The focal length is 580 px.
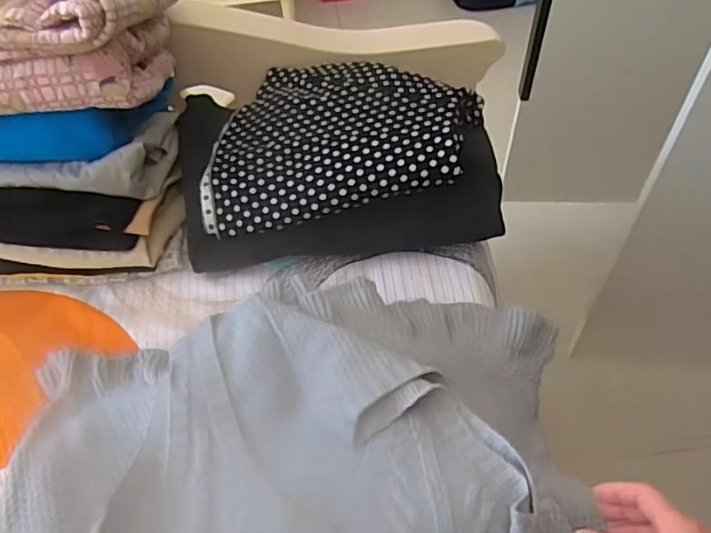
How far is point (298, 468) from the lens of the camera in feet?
1.54

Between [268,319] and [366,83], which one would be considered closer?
[268,319]

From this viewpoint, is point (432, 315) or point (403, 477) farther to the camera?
point (432, 315)

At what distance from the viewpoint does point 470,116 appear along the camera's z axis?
0.72m

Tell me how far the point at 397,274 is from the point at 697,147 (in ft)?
2.29

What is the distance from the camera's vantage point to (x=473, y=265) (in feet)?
2.33

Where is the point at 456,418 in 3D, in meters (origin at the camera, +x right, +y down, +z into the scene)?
(0.085, 0.129, 0.495)

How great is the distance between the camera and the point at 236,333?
0.56 m

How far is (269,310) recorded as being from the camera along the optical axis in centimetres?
54.5

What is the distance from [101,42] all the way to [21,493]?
1.336ft

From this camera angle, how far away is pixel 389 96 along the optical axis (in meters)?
0.71

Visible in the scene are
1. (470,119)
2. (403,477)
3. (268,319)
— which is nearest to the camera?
(403,477)

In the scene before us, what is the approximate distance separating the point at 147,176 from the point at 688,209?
0.97 meters

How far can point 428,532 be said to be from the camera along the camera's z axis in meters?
0.43

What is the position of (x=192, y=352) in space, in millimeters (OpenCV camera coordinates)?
(-156, 83, 552)

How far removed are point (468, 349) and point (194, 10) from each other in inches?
23.32

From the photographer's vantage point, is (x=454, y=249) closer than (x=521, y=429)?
No

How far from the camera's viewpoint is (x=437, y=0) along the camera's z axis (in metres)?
1.93

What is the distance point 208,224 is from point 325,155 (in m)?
0.16

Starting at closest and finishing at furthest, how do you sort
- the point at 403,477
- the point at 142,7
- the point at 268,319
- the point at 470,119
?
1. the point at 403,477
2. the point at 268,319
3. the point at 142,7
4. the point at 470,119

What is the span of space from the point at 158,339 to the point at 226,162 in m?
0.22

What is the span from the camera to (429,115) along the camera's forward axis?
672 millimetres

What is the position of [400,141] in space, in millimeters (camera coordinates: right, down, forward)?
(50, -140, 654)
